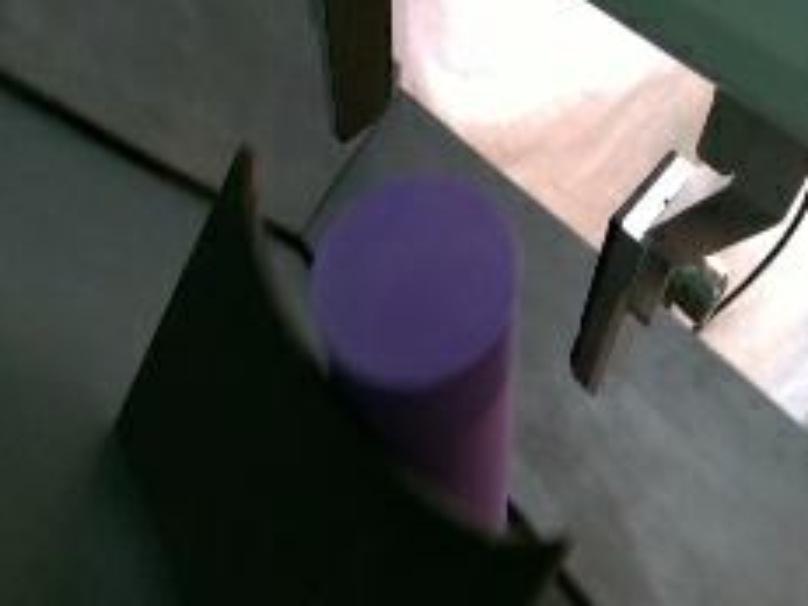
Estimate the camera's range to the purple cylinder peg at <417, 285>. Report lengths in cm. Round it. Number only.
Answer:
13
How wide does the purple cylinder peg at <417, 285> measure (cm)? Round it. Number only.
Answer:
4
